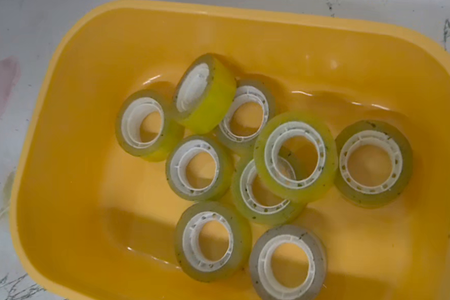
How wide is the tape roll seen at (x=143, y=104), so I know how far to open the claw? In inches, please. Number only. 1.9
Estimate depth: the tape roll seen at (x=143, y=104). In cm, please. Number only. 25.3
